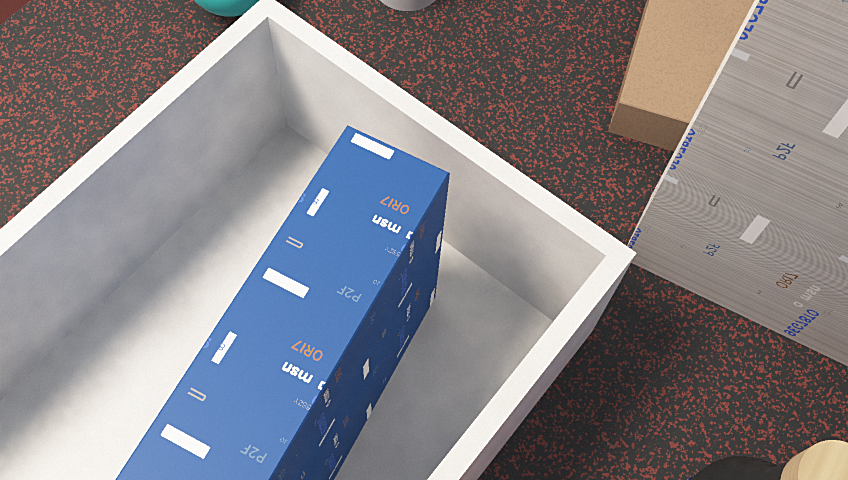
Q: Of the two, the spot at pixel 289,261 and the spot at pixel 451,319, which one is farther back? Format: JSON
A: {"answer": "spot at pixel 451,319"}
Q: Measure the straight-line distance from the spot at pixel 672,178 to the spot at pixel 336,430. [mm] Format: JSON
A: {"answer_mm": 227}
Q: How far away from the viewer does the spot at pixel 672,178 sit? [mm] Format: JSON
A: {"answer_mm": 525}
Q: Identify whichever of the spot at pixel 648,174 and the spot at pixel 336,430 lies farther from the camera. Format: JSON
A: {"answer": "spot at pixel 648,174"}
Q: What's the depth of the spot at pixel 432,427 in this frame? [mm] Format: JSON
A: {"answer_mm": 571}
